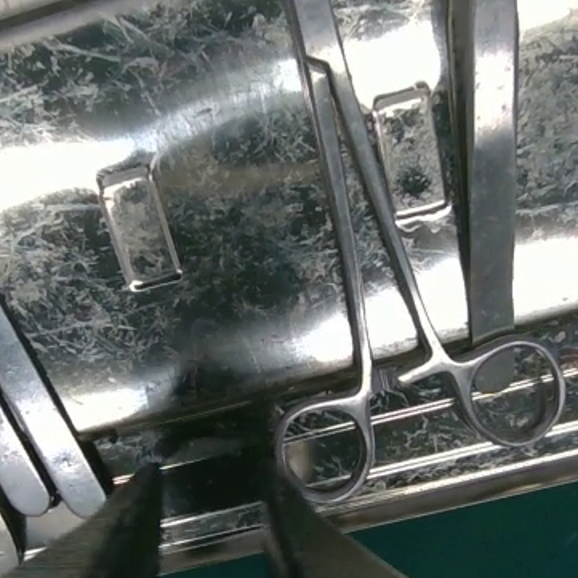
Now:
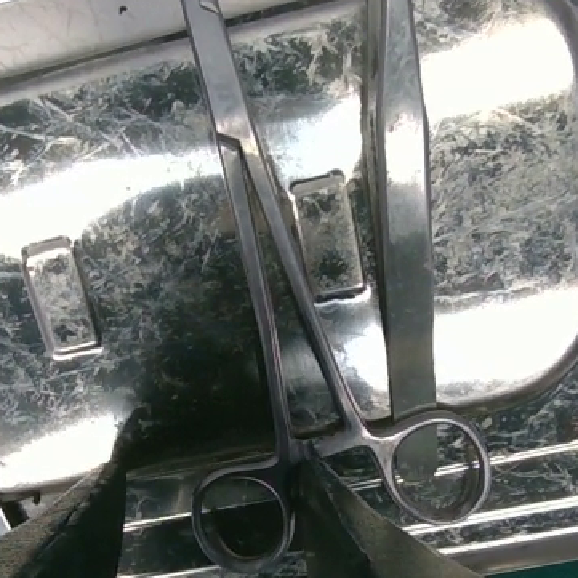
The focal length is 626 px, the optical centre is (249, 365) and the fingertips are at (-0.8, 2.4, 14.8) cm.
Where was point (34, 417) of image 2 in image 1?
[112, 353]
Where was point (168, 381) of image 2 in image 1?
[249, 309]
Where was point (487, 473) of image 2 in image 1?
[562, 389]
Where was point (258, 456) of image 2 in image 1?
[338, 383]
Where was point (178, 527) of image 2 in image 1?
[258, 457]
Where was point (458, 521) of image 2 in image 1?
[533, 438]
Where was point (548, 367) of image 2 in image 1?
out of view
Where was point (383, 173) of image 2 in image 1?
[470, 86]
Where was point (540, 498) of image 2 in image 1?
out of view
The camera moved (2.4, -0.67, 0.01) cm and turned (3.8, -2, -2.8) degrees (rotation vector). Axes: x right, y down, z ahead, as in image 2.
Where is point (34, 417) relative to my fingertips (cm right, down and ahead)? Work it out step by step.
In image 1: (112, 353)
Lens distortion: small
With the camera's turn undone = (112, 353) rotated by (-3.8, 2, 2.8) degrees = (134, 388)
Disparity in x = 134 - 34 = 100 px
Pixels from centre = 134 - 249 = -115 px
Depth = (focal length × move right - pixels from centre × move ahead) / disparity = (626 × 2.4 - (-115) × 0.01) / 100 = (1502.4 - (-1.15)) / 100 = 1503.55 / 100 = 15.0 cm
Right of the camera = (x - centre x) × depth / focal length = (34 - 249) × 15.0 / 626 = -5.2 cm
Down from the camera = (y - centre y) × depth / focal length = (417 - 365) × 15.0 / 626 = 1.2 cm
Offset = (right, down, depth) - fingertips = (-5.2, 1.2, 15.0) - (-0.8, 2.4, 14.8) = (-4.4, -1.2, 0.2) cm
If I closed now, would that point be between the fingertips? maybe
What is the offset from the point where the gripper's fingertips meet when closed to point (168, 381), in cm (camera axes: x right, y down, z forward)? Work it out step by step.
In image 1: (249, 309)
Lens distortion: small
With the camera's turn undone = (249, 309) rotated by (-3.8, 2, 2.8) degrees = (273, 351)
Disparity in x = 273 - 168 = 105 px
Pixels from centre = 273 - 249 = 24 px
Depth = (focal length × move right - pixels from centre × move ahead) / disparity = (626 × 2.4 - 24 × 0.01) / 105 = (1502.4 - 0.24) / 105 = 1502.16 / 105 = 14.3 cm
Right of the camera = (x - centre x) × depth / focal length = (168 - 249) × 14.3 / 626 = -1.9 cm
Down from the camera = (y - centre y) × depth / focal length = (381 - 365) × 14.3 / 626 = 0.4 cm
Offset = (right, down, depth) - fingertips = (-1.9, 0.4, 14.3) - (-0.8, 2.4, 14.8) = (-1.1, -2.0, -0.5) cm
If I closed now, would that point be between the fingertips? maybe
